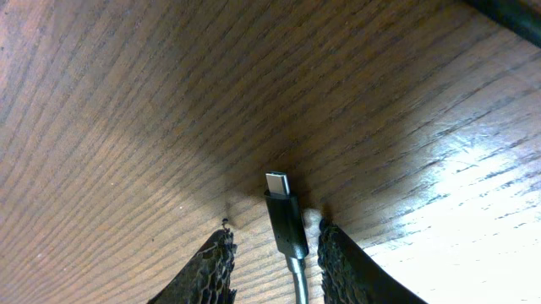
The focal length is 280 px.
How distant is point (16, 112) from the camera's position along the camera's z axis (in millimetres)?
111

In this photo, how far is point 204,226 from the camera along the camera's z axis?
0.361 ft

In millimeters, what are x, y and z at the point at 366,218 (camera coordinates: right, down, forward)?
(32, 22, 88)

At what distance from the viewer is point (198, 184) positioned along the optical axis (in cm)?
10.1

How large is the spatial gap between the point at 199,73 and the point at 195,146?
0.03 metres

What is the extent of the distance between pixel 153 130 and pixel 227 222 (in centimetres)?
4.4

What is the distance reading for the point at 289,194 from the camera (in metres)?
0.09

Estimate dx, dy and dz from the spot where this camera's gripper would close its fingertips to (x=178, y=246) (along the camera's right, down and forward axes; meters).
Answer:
(-0.039, 0.007, 0.025)

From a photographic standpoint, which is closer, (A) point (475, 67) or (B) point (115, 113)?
(A) point (475, 67)

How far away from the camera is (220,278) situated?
85 millimetres

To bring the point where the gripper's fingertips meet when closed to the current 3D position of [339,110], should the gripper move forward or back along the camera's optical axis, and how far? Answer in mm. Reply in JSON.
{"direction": "back", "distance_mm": 19}

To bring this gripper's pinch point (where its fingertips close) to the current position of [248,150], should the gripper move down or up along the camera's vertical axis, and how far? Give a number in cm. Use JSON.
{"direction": "up", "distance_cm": 3.5}

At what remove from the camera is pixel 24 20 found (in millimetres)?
91

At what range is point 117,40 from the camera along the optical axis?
3.34 inches

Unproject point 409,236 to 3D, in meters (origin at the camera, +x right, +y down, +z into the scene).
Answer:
(0.045, 0.027, 0.086)

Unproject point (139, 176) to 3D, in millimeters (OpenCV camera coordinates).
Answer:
(-51, 10, 108)

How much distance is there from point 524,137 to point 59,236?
195 millimetres

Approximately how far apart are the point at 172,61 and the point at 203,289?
0.213 feet

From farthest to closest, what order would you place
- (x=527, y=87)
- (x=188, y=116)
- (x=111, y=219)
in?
(x=111, y=219), (x=188, y=116), (x=527, y=87)

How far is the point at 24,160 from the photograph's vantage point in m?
0.12

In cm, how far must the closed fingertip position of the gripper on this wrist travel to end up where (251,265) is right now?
2.3

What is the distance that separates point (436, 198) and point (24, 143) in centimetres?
16.1

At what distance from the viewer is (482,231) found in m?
0.08

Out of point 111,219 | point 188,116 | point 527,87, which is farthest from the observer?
point 111,219

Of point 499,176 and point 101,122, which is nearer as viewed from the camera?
point 499,176

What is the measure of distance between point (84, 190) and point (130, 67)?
0.221ft

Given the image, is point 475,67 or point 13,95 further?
point 13,95
